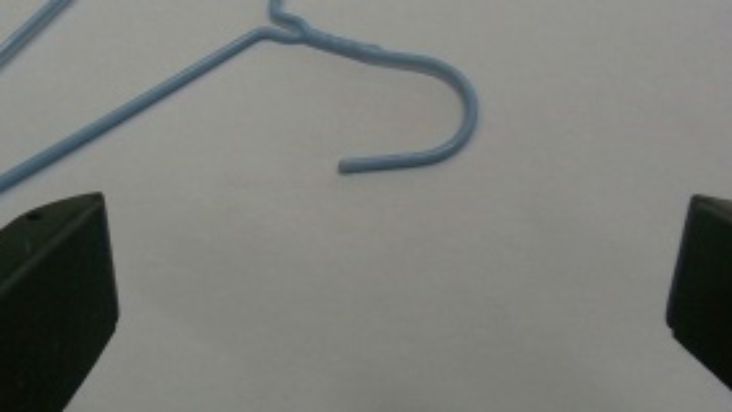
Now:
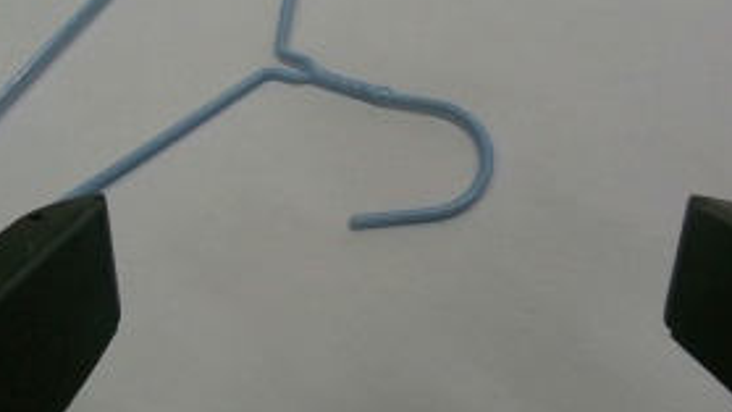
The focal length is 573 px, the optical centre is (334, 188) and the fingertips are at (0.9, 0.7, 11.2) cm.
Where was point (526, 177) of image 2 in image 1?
[509, 126]
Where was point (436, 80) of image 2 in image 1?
[424, 39]
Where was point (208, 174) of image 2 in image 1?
[201, 124]
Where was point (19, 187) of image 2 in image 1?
[14, 136]
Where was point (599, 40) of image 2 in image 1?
[582, 8]
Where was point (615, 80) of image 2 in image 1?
[597, 43]
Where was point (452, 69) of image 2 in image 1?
[439, 30]
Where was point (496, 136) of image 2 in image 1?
[481, 90]
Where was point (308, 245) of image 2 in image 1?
[297, 188]
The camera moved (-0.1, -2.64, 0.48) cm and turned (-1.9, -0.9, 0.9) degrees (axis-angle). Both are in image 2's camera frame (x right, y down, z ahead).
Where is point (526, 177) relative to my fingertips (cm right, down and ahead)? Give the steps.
Same point in image 1: (509, 126)
Lens distortion: small
With the camera's turn undone = (509, 126) rotated by (1.9, 0.9, -0.9) degrees = (518, 104)
Disparity in y = 104 - 177 = -73 px
Pixels from centre = 104 - 188 = -84 px
Depth = (focal length × move down - pixels from centre × move ahead) / disparity = (573 × (-2.64) - (-84) × 0.48) / (-73) = (-1512.72 - (-40.32)) / (-73) = -1472.4 / (-73) = 20.2 cm
Right of the camera = (x - centre x) × depth / focal length = (526 - 334) × 20.2 / 573 = 6.8 cm
Down from the camera = (y - centre y) × depth / focal length = (177 - 188) × 20.2 / 573 = -0.4 cm
Offset = (right, down, depth) - fingertips = (6.8, -0.4, 20.2) - (0.9, 0.7, 11.2) = (5.9, -1.1, 9.0) cm
Would the fingertips close on that exact spot? no
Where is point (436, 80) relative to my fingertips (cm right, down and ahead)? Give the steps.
Same point in image 1: (424, 39)
Lens distortion: small
With the camera's turn undone = (424, 39) rotated by (1.9, 0.9, -0.9) degrees = (432, 17)
Disparity in y = 17 - 80 = -63 px
Pixels from centre = 17 - 188 = -171 px
Depth = (focal length × move down - pixels from centre × move ahead) / disparity = (573 × (-2.64) - (-171) × 0.48) / (-63) = (-1512.72 - (-82.08)) / (-63) = -1430.64 / (-63) = 22.7 cm
Right of the camera = (x - centre x) × depth / focal length = (436 - 334) × 22.7 / 573 = 4.0 cm
Down from the camera = (y - centre y) × depth / focal length = (80 - 188) × 22.7 / 573 = -4.3 cm
Offset = (right, down, depth) - fingertips = (4.0, -4.3, 22.7) - (0.9, 0.7, 11.2) = (3.1, -5.0, 11.5) cm
Would the fingertips close on that exact spot? no
